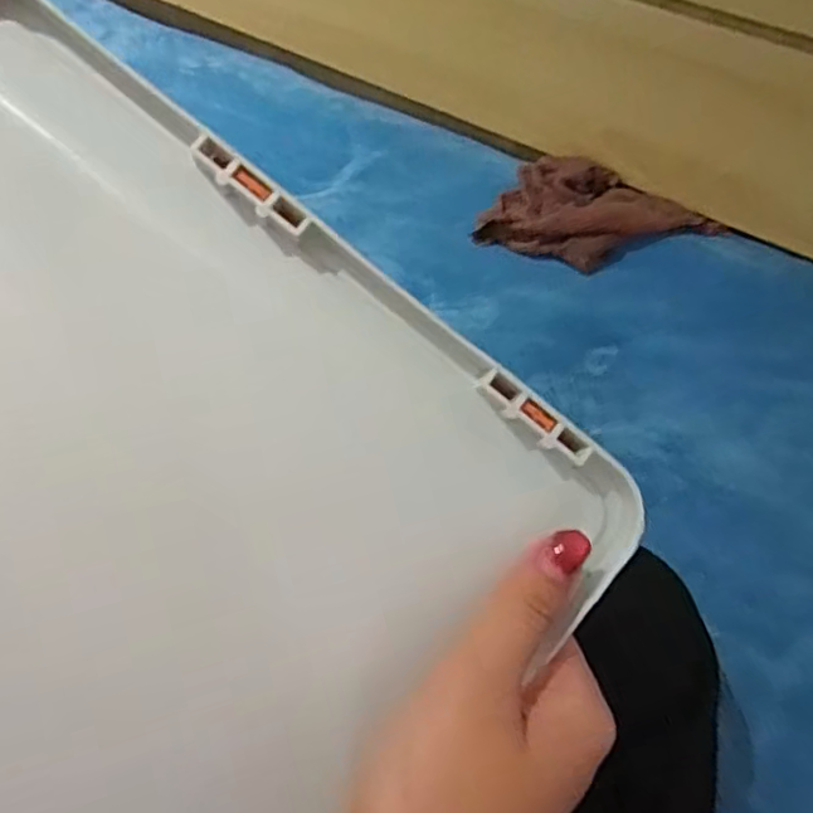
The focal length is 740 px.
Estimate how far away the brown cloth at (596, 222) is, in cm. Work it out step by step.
Opposite edges: (518, 173), (723, 231)
Physical size ~ 21.3 cm
Size in the image = sqrt((723 - 518)**2 + (231 - 173)**2) = 213 px
Depth = focal length * physical size / size in the image = 740 * 21.3 / 213 = 74.0 cm
